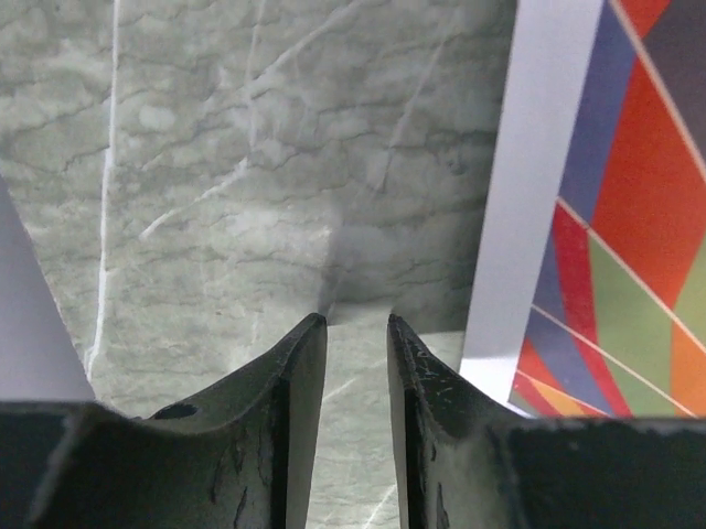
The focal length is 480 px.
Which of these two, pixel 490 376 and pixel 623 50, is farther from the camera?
pixel 490 376

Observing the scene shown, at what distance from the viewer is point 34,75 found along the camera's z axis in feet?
0.432

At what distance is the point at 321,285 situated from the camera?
0.488 feet

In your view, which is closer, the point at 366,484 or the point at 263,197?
the point at 263,197

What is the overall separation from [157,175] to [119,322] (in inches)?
2.43

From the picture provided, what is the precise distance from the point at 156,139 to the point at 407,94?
71 mm

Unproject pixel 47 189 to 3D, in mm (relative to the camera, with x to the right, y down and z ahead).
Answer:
(-93, -23, 149)

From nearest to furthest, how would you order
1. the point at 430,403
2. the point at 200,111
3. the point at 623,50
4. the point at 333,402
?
the point at 430,403, the point at 623,50, the point at 200,111, the point at 333,402

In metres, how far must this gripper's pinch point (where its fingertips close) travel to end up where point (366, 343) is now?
0.011

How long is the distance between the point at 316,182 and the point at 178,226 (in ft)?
0.154

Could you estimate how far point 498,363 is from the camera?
0.147m

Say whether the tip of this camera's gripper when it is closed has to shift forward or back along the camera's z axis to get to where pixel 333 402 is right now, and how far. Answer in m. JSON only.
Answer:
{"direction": "forward", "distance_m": 0.024}

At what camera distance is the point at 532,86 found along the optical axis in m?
0.106

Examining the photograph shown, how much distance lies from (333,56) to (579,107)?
0.194ft

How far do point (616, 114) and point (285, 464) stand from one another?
0.104m

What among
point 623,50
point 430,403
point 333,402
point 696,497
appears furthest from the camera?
point 333,402

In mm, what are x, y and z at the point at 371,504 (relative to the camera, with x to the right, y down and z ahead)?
(8, 101, 199)

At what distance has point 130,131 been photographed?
0.135 m

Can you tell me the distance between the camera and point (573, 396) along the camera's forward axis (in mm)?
147

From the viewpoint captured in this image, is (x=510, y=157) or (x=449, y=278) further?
(x=449, y=278)

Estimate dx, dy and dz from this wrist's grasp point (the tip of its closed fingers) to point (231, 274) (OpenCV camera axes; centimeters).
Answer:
(-3.9, -1.5, 0.4)

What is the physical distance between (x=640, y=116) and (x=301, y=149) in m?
0.083

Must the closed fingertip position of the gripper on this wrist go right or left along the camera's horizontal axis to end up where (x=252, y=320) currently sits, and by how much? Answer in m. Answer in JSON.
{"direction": "left", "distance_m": 0.034}

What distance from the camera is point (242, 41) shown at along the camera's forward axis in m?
0.118

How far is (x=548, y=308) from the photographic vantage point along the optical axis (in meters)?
0.135

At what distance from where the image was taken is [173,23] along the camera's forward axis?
11.9 centimetres

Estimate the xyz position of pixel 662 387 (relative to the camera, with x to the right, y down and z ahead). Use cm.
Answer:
(9.5, 3.8, 14.0)
